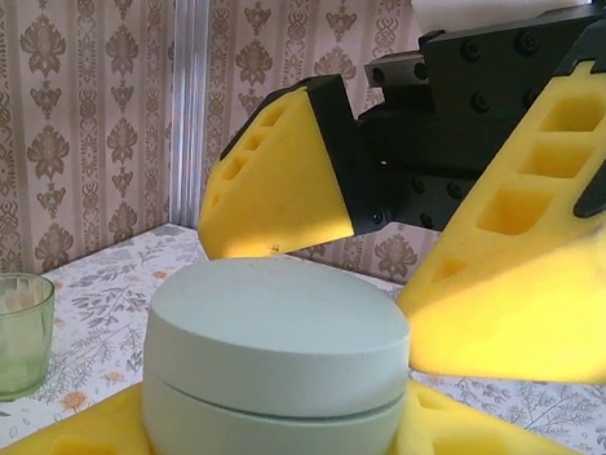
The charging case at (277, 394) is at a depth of 58 millimetres.
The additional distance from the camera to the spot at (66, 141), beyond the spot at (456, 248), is 578 millimetres.
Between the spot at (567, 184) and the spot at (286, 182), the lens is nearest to the spot at (567, 184).
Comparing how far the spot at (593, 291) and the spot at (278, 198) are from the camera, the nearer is the spot at (593, 291).
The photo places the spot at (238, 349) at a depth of 58 millimetres.
